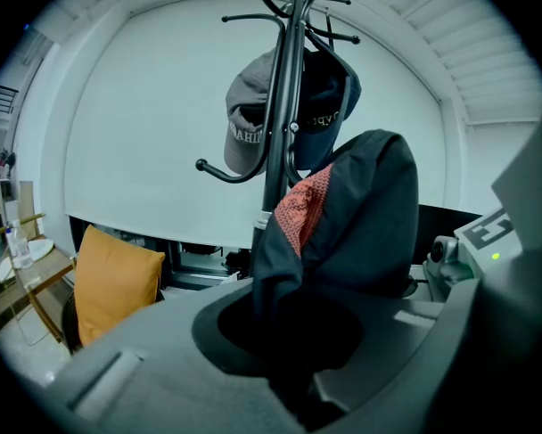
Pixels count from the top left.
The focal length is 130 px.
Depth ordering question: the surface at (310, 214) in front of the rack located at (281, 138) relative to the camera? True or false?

True.

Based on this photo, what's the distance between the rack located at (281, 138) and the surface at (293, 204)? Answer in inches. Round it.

4 in.

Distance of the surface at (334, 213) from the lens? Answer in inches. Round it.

4 in.

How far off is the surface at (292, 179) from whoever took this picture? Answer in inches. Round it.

6 in.

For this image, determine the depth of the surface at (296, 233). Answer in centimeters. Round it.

9 cm.

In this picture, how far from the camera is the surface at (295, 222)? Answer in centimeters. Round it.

9 cm.

